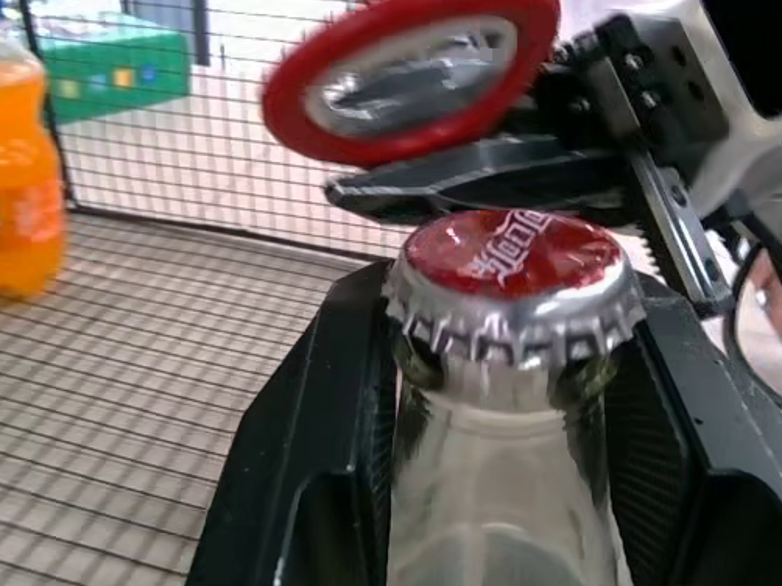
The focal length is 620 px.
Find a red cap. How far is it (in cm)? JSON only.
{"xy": [514, 254], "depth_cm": 7.3}
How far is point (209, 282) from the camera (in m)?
0.362
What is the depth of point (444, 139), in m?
0.133
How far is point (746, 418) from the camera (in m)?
0.062
